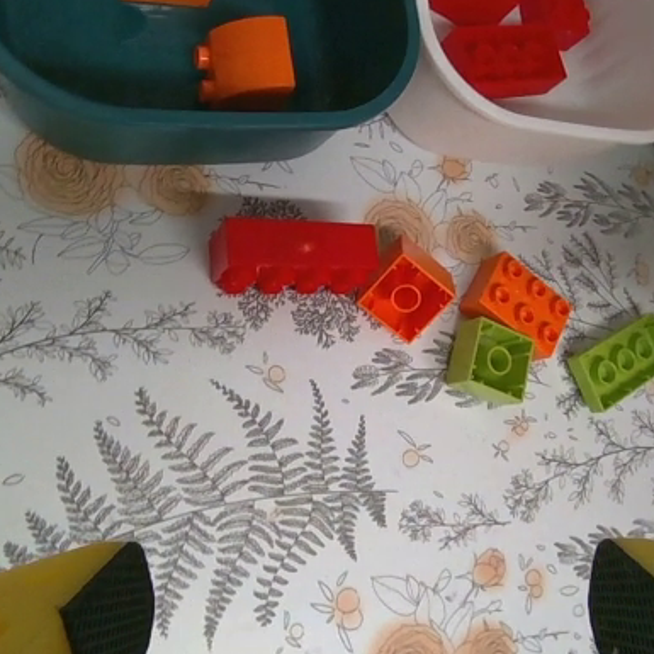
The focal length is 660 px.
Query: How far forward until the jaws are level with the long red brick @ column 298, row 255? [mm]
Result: 179
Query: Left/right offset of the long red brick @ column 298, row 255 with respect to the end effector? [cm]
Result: left: 2.6
